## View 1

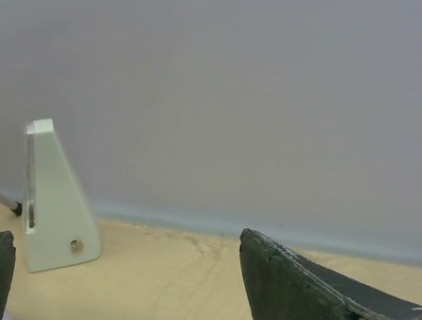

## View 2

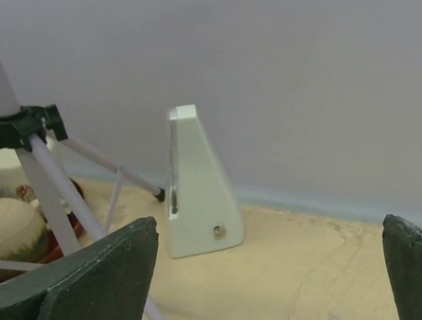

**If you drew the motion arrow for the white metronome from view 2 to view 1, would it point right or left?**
left

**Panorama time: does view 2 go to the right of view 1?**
no

